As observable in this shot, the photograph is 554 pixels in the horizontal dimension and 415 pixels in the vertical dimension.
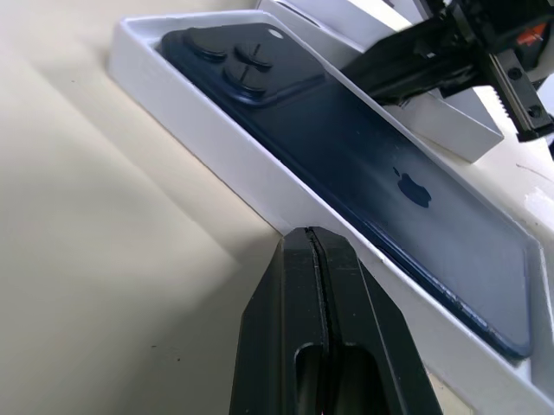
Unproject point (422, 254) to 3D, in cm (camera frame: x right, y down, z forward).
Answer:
(4.3, 1.3, 10.0)

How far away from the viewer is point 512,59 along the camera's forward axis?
0.146 meters

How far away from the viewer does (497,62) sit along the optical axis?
0.481ft

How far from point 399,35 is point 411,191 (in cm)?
8.7

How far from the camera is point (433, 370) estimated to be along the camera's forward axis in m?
0.099

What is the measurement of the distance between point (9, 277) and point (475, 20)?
0.598 ft

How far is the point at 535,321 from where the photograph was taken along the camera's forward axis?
0.111 meters

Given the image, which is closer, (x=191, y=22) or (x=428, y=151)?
(x=191, y=22)

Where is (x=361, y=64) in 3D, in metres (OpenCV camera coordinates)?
(0.042, -0.073, 0.171)

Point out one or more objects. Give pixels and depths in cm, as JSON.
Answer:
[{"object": "shallow white cardboard tray", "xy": [217, 139], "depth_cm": 10.2}]

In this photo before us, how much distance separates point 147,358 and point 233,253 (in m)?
0.035

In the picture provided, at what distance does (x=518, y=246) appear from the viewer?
148 mm

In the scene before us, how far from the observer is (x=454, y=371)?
9.7cm

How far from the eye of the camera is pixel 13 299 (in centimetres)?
6.8

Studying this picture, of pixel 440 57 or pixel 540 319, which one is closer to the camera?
pixel 540 319

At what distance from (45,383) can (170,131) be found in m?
0.076

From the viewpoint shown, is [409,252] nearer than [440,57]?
Yes

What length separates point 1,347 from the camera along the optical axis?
6.2cm
